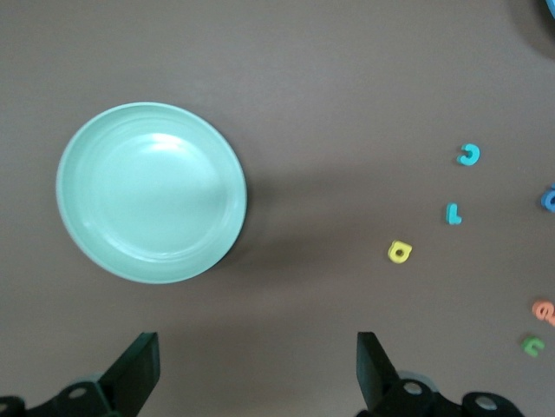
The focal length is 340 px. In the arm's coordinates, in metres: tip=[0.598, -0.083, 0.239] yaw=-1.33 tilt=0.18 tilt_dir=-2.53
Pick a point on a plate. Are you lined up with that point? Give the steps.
Plate: at (151, 186)
Where the gripper would land: (257, 214)
Offset right in the image ≈ -0.119 m
Offset up in the image ≈ 0.039 m
Image right, in the arm's axes = (cos(yaw), sin(yaw)) = (cos(-1.33), sin(-1.33)) = (0.238, -0.971)
Image up, in the arm's axes = (-sin(yaw), cos(yaw)) = (0.971, 0.238)
Move = offset right × image right + offset up × image up = -0.119 × (0.238, -0.971) + 0.039 × (0.971, 0.238) = (0.010, 0.125) m
New position = tip + move = (0.598, -0.083) + (0.010, 0.125) = (0.608, 0.042) m
Distance to move = √(0.010² + 0.125²) = 0.125 m
Lined up (within 0.02 m)? 0.125 ≥ 0.02, so no
